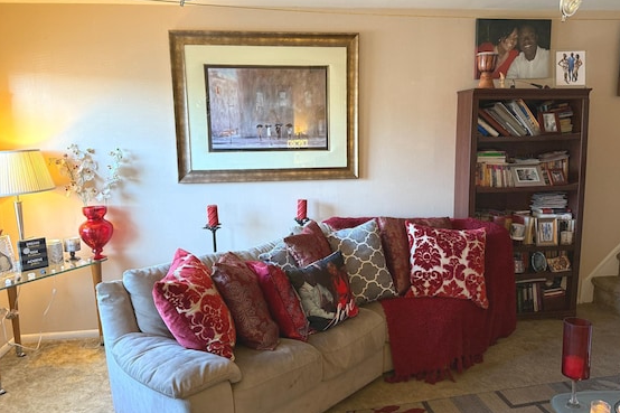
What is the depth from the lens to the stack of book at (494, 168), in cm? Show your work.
Edge pixels: (494, 150), (494, 187)
Real size across the view ≈ 27.8 cm
Size in the image = 187 - 150 = 37 px
Focal length ≈ 470 px
Depth = focal length · real size / size in the image = 470 · 27.8 / 37 = 353.1 cm
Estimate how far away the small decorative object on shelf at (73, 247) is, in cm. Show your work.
Edge pixels: (72, 237), (72, 260)
Real size across the view ≈ 15.4 cm
Size in the image = 260 - 237 = 23 px
Depth = focal length · real size / size in the image = 470 · 15.4 / 23 = 314.7 cm
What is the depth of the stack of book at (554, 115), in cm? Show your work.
Edge pixels: (538, 116), (573, 116)
Real size across the view ≈ 26.7 cm
Size in the image = 573 - 538 = 35 px
Depth = focal length · real size / size in the image = 470 · 26.7 / 35 = 358.5 cm
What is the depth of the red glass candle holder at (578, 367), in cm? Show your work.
Edge pixels: (578, 317), (574, 407)
Real size across the view ≈ 37.2 cm
Size in the image = √((578 - 574)² + (407 - 317)²) = 90 px
Depth = focal length · real size / size in the image = 470 · 37.2 / 90 = 194.3 cm
